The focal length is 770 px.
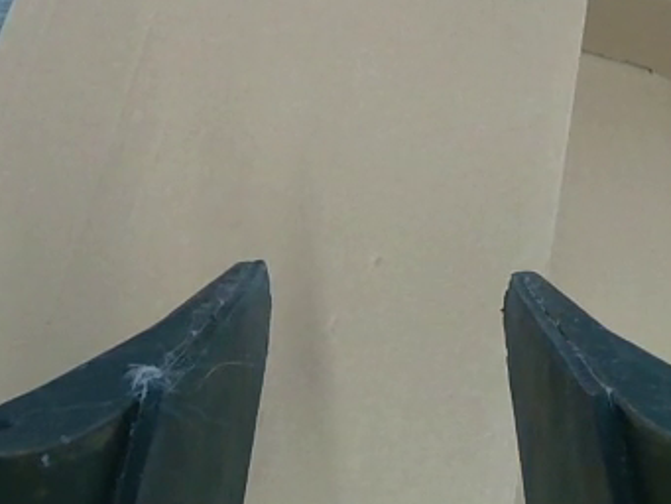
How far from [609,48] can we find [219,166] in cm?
21.2

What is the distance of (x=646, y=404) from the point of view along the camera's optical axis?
0.081m

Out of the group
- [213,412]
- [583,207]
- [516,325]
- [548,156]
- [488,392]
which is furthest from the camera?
[583,207]

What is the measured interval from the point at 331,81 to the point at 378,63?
2.1 cm

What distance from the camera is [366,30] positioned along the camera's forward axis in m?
0.316

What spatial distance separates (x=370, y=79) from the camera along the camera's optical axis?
310 millimetres

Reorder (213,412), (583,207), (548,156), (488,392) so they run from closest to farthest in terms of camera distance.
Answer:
1. (213,412)
2. (488,392)
3. (548,156)
4. (583,207)

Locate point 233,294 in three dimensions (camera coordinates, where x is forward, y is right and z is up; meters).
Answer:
(0.127, -0.016, -0.007)

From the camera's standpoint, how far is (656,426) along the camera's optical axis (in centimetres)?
7.1

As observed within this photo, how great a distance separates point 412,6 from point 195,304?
0.756 feet

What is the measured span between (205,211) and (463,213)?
0.100m

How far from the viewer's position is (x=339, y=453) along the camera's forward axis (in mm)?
280

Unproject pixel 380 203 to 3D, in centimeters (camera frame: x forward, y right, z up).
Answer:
(29.9, 1.8, 1.9)

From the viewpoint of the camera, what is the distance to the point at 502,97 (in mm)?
310

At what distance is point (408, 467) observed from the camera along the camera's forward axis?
27.8cm

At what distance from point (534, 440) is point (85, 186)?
23.7 centimetres

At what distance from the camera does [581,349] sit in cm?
9.9

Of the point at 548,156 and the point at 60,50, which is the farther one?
the point at 60,50

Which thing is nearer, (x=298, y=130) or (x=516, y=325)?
(x=516, y=325)

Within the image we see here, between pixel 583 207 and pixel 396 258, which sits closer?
pixel 396 258

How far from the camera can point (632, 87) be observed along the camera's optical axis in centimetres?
38.8

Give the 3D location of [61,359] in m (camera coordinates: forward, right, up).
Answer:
(0.295, -0.100, -0.039)
